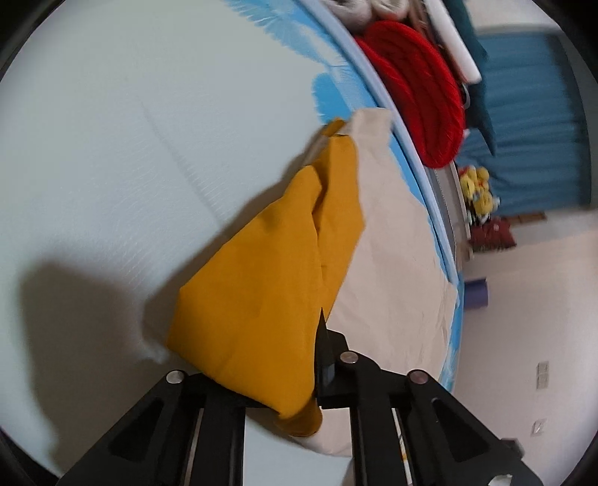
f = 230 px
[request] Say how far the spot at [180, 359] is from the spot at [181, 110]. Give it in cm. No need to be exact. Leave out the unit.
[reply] 16
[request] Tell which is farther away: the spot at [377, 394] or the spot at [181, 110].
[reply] spot at [181, 110]
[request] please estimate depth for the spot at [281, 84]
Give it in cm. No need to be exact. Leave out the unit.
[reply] 21
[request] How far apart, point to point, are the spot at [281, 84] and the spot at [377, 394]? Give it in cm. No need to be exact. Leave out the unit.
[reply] 28
